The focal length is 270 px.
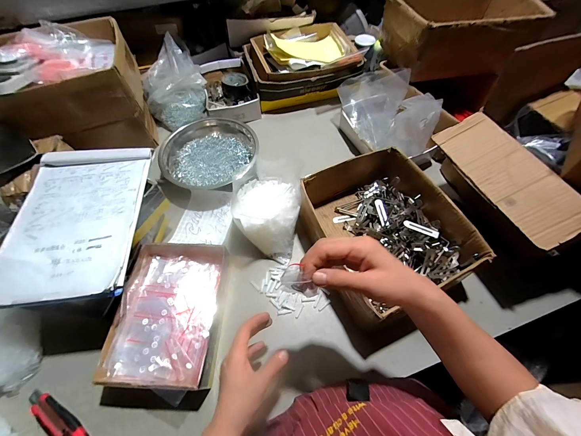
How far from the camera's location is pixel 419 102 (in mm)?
634

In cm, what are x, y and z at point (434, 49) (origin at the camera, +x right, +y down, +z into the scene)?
(34.1, -40.1, 63.2)

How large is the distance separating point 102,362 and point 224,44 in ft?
3.164

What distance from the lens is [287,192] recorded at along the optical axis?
0.585 meters

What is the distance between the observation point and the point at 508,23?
62.5 centimetres

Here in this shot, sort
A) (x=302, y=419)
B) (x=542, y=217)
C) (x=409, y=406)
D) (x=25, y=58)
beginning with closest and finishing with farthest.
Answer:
(x=409, y=406) < (x=302, y=419) < (x=542, y=217) < (x=25, y=58)

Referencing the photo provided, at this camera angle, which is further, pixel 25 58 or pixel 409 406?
pixel 25 58

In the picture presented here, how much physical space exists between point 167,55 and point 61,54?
252mm

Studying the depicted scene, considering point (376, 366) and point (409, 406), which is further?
point (376, 366)

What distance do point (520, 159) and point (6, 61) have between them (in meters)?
1.066

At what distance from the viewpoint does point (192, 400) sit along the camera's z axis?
1.527 feet

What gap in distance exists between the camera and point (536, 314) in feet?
1.735

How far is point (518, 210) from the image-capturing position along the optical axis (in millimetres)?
472

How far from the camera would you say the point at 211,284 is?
1.777 ft

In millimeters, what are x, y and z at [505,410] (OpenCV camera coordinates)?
(228, 204, 282)

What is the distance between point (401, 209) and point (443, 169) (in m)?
0.215

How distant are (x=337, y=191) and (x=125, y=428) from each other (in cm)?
61.4

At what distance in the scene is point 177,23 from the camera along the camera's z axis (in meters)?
0.852

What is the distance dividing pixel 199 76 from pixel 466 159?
75.9 cm

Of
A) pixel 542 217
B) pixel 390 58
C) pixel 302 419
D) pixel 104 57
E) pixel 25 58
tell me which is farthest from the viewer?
pixel 390 58

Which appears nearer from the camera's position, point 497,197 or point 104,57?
point 497,197

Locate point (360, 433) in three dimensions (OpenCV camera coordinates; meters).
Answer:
(0.069, 0.213, 0.263)

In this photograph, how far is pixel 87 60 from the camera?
653 millimetres
